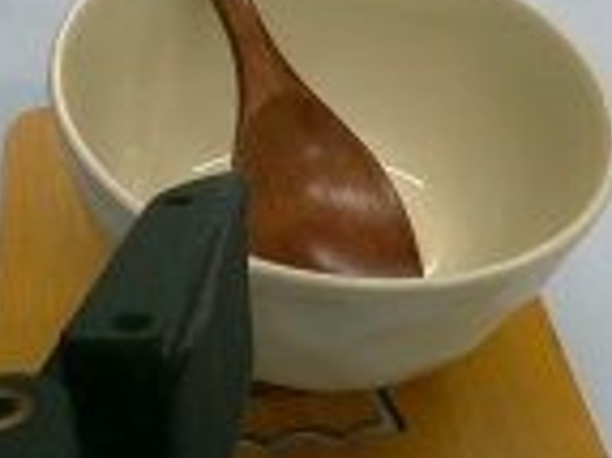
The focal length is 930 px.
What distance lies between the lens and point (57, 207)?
0.252 meters

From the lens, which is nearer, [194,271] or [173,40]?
[194,271]

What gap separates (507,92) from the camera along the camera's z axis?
23.3 cm

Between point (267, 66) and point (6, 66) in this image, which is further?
point (6, 66)

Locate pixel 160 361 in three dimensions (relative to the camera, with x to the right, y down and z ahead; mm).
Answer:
(-11, 10, 71)

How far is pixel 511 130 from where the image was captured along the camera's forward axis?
23.2 cm

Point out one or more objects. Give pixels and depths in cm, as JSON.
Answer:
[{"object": "orange coaster", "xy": [481, 455], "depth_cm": 21.2}, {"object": "cream bowl", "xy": [502, 130], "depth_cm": 23.4}]

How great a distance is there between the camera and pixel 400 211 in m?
0.218

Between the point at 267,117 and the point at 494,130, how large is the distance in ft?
0.201

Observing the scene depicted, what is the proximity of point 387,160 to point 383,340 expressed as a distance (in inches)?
3.70

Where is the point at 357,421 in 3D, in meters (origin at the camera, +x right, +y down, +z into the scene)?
(0.012, 0.044, 0.215)

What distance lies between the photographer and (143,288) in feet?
0.261

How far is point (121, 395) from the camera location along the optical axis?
73 mm

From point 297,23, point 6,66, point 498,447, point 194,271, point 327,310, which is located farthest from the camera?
point 6,66

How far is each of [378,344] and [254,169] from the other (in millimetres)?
59

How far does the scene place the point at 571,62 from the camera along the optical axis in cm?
21.4

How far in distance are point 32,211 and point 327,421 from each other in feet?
0.320

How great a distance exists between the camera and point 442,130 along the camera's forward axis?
24.9 cm
